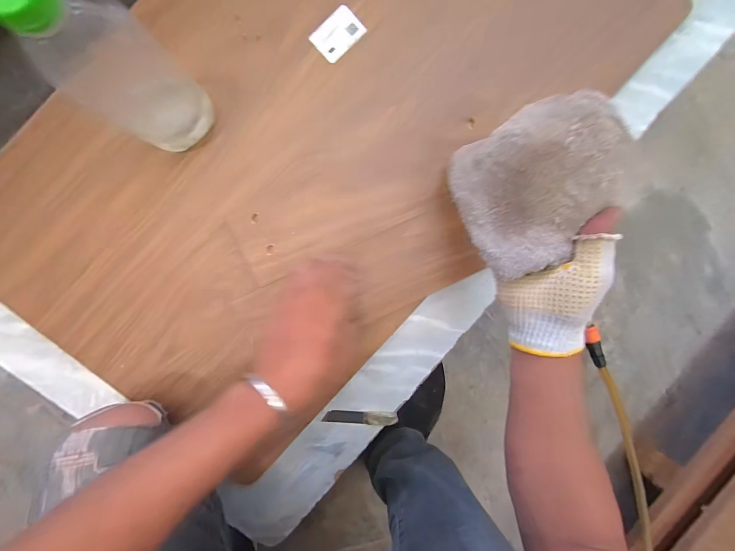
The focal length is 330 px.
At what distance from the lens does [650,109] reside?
17.83 inches

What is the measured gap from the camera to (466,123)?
1.345 feet

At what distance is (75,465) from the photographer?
0.306 metres

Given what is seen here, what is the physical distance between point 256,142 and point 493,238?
0.998ft

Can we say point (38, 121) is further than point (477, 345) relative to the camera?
No

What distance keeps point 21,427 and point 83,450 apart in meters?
0.391

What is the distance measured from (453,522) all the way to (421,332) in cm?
21.9

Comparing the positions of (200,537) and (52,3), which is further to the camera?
(200,537)

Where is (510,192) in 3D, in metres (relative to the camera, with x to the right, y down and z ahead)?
(0.140, -0.082, 0.318)

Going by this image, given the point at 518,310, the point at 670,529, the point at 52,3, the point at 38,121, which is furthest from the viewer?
the point at 670,529

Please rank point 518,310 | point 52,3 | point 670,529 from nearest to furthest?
point 52,3 < point 518,310 < point 670,529

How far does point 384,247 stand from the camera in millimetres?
419

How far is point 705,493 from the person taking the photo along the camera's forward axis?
0.509 meters

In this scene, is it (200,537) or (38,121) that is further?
(38,121)

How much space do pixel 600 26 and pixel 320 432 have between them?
0.678 metres

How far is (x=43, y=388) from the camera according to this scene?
422mm

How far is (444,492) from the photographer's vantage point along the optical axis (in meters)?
0.352

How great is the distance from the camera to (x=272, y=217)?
40.6 cm

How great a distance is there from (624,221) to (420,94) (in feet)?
1.523

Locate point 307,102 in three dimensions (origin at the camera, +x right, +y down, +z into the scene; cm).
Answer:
(-7.5, -21.8, 40.8)

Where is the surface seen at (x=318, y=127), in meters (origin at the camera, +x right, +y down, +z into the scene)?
(-0.062, -0.188, 0.412)

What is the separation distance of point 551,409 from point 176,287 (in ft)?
1.480

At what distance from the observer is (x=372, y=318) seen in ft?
1.424
